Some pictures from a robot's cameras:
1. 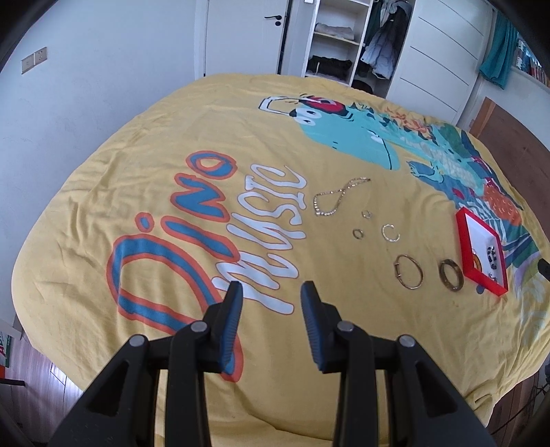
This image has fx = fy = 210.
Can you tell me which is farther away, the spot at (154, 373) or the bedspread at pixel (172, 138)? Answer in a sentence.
The farther one is the bedspread at pixel (172, 138).
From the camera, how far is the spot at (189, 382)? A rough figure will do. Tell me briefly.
Looks like 5 cm.
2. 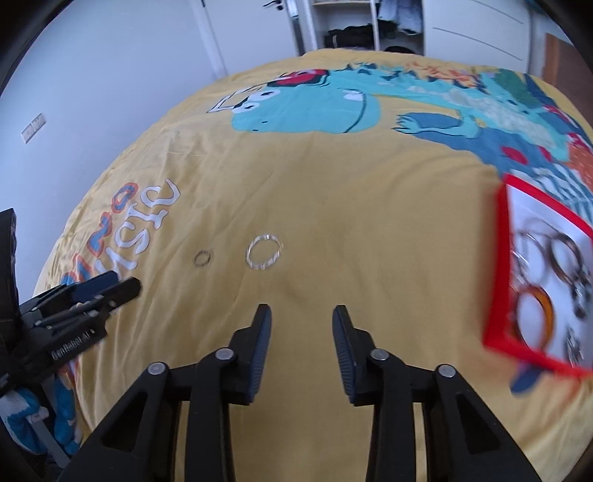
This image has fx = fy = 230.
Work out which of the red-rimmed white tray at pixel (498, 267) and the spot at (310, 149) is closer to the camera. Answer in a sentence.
The red-rimmed white tray at pixel (498, 267) is closer to the camera.
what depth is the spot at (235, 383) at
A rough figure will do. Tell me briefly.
Approximately 6 cm.
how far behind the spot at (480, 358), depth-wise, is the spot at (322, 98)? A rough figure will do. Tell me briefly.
By about 28 cm.
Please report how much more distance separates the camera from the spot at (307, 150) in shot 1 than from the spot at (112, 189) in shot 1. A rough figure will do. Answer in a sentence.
I'd say 14 cm.
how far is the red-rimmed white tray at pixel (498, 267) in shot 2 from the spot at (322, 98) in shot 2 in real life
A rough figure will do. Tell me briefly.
Somewhere around 46 cm.
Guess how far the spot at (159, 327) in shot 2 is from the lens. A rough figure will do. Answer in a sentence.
It's 20 cm away.
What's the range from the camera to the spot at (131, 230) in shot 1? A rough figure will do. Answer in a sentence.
The depth is 29 cm.
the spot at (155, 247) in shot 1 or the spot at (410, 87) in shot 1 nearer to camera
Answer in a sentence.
The spot at (155, 247) in shot 1 is the nearer one.
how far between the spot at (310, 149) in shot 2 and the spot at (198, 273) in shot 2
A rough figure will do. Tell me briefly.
Straight line: 23 cm.
